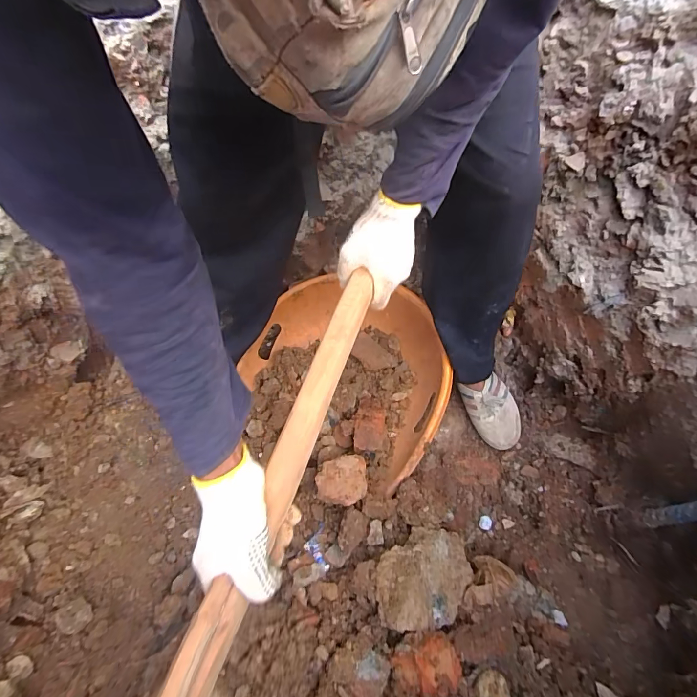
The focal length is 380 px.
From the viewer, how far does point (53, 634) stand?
1.969ft

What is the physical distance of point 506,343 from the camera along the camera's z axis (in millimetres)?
835

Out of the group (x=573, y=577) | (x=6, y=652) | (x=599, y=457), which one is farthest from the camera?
(x=599, y=457)

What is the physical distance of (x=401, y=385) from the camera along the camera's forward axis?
32.82 inches

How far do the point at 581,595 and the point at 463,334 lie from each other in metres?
0.47

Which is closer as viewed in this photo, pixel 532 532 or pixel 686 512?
pixel 686 512

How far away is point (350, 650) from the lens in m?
0.51

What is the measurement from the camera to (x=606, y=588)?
0.63 m

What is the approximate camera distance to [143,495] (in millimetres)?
778

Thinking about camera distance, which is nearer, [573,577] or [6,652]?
[6,652]

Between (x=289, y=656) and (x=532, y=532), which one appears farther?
(x=532, y=532)

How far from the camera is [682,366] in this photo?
0.53 metres

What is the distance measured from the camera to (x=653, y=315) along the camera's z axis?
0.54 metres

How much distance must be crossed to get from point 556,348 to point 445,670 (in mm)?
534

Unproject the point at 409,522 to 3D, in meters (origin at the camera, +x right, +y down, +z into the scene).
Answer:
(0.105, 0.300, 0.660)

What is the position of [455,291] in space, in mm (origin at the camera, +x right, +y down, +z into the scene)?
(176, -94, 630)

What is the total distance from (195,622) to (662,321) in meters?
0.67

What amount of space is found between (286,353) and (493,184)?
0.53 meters

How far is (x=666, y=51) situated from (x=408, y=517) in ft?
2.38

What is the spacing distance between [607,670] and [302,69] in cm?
78.9

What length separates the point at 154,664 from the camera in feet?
1.79

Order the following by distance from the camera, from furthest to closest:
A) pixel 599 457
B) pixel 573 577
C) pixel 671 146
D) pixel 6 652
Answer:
pixel 599 457
pixel 573 577
pixel 6 652
pixel 671 146

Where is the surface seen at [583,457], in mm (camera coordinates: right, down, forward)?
(459, 213, 749)
